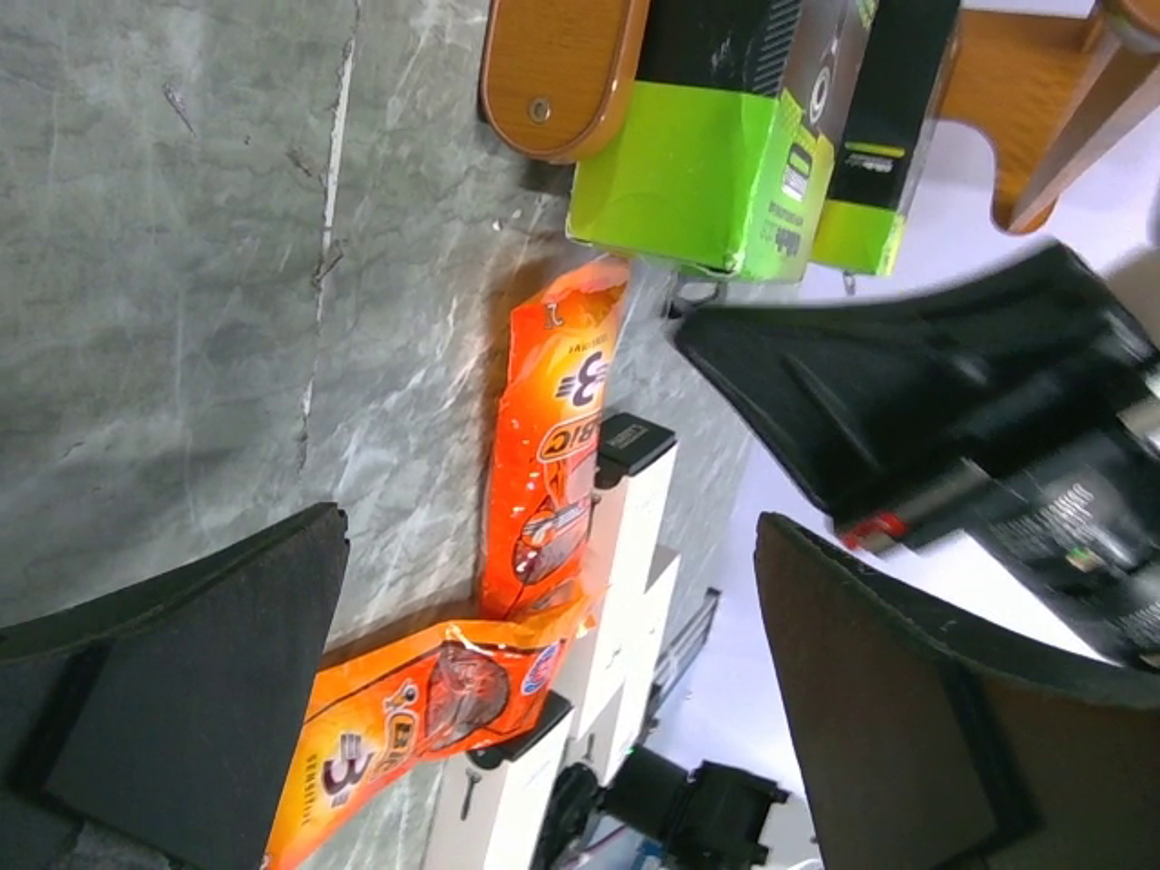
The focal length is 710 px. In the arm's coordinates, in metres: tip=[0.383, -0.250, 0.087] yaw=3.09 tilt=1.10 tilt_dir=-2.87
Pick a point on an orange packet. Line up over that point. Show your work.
Orange packet: pixel (566, 330)
Spot straight below the gripper: (297, 428)
Error right in the image ≈ 0.097 m
Error up in the image ≈ -0.008 m, ignoring height (the point only appears above the landing spot because of the viewpoint)
Image right, in the arm's axes = (cos(yaw), sin(yaw)) = (cos(3.09), sin(3.09)) = (-0.999, 0.052)
Image up, in the arm's axes = (-sin(yaw), cos(yaw)) = (-0.052, -0.999)
Move = error right * image right + error up * image up = 0.097 * (-0.999, 0.052) + (-0.008) * (-0.052, -0.999) = (-0.096, 0.013) m
Goal = tip + move = (0.383, -0.250) + (-0.096, 0.013) = (0.287, -0.237) m
Distance to move = sqrt((-0.096)^2 + 0.013^2) = 0.097 m
Lined up already (within 0.02 m)? 0.097 >= 0.02, so no
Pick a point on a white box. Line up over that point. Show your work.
White box: pixel (497, 789)
Spot straight below the gripper: (297, 428)
Error right in the image ≈ 0.036 m
Error up in the image ≈ -0.205 m
Image right, in the arm's axes = (cos(yaw), sin(yaw)) = (cos(3.09), sin(3.09)) = (-0.999, 0.052)
Image up, in the arm's axes = (-sin(yaw), cos(yaw)) = (-0.052, -0.999)
Move = error right * image right + error up * image up = 0.036 * (-0.999, 0.052) + (-0.205) * (-0.052, -0.999) = (-0.025, 0.207) m
Goal = tip + move = (0.383, -0.250) + (-0.025, 0.207) = (0.358, -0.043) m
Distance to move = sqrt((-0.025)^2 + 0.207^2) = 0.209 m
Lined up already (within 0.02 m)? 0.209 >= 0.02, so no
